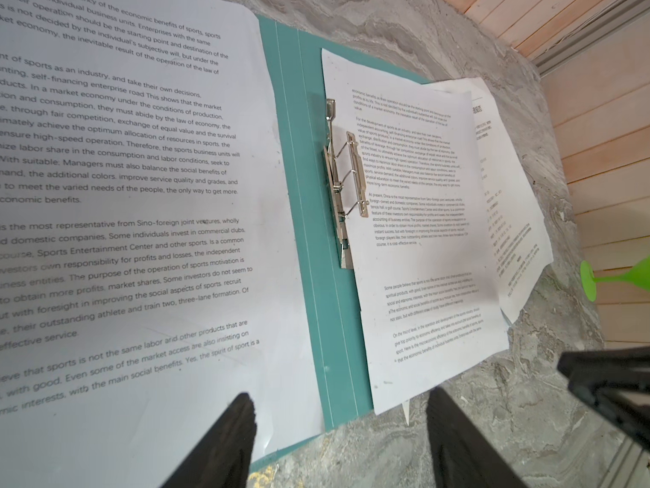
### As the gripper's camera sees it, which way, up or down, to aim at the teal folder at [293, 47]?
Shift up, then it points at the teal folder at [293, 47].

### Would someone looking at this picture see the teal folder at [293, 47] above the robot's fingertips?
Yes.

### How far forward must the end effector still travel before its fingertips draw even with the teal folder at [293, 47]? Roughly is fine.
9 inches more.

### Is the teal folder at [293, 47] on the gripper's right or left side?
Going by the photo, left.

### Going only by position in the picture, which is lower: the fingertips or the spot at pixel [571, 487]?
In the picture, the spot at pixel [571, 487] appears lower than the fingertips.

